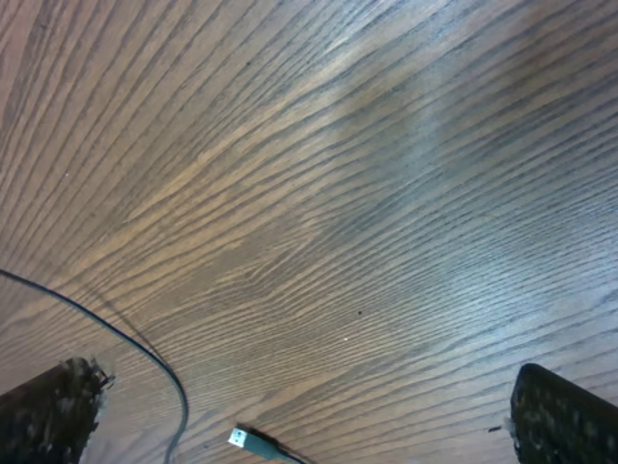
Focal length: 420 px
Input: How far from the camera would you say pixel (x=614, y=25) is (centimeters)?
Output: Approximately 14.8 cm.
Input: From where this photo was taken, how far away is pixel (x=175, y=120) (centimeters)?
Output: Approximately 22.9 cm.
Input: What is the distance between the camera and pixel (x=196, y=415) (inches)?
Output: Approximately 14.4 in.
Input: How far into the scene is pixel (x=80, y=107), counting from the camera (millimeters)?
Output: Approximately 247 mm.
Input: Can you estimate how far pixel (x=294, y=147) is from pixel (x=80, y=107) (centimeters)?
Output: Approximately 13.6 cm.
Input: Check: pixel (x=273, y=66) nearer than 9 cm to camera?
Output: Nope.
